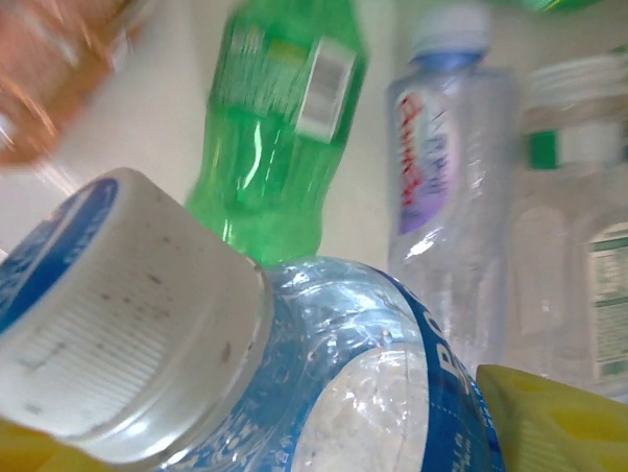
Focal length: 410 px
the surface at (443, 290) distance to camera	18 cm
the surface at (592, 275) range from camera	18 cm
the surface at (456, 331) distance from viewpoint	19 cm
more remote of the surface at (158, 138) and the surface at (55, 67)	the surface at (158, 138)
